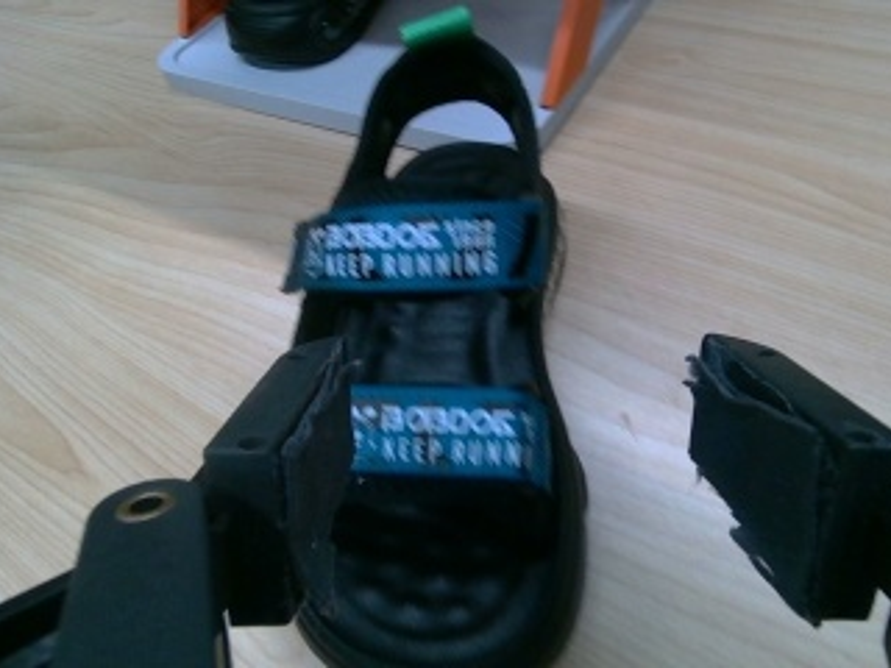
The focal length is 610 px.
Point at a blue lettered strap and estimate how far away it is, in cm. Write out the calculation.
Pixel: (438, 246)
Endpoints: (417, 204), (417, 290)
Apparent size = 290 - 204 = 86 px
Actual size: about 1.9 cm
Distance = focal length * actual size / apparent size = 610 * 1.9 / 86 = 13.5 cm
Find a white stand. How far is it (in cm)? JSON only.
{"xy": [316, 96], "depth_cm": 30.6}
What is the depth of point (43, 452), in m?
0.213
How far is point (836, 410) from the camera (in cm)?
7.4
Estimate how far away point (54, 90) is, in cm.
36.4
